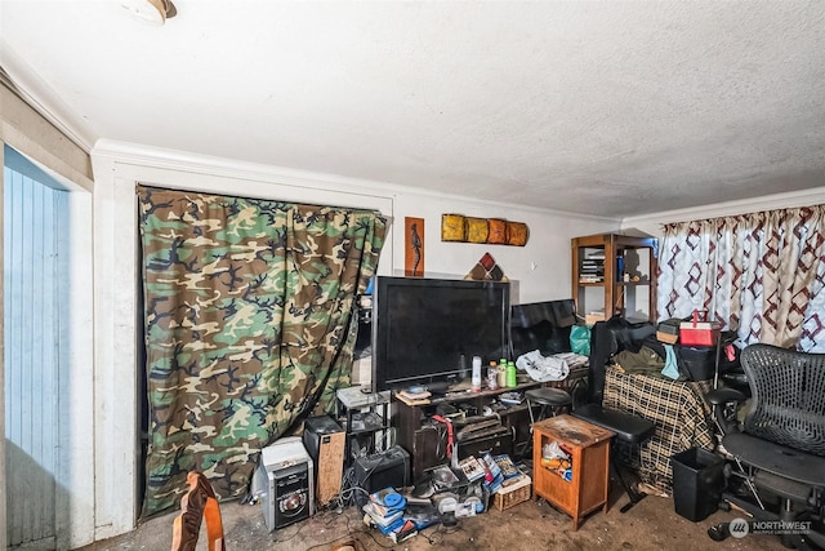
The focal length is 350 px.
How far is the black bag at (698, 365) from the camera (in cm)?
249.2
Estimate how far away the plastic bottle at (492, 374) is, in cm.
267.6
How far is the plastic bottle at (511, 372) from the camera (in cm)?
271.5
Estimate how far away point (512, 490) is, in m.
2.262
